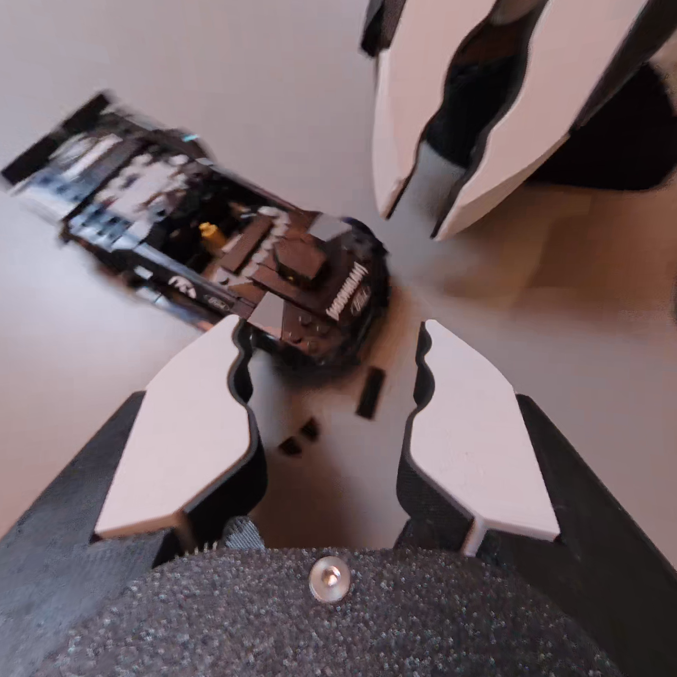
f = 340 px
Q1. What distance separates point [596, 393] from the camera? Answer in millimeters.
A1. About 177 mm

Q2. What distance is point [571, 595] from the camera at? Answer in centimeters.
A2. About 5.1 cm

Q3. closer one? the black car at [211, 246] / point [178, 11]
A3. The black car at [211, 246]

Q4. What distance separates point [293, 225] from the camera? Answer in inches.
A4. About 6.2 in

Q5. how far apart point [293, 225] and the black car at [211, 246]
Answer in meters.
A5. About 0.038 m

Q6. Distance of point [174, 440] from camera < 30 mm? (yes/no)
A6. No

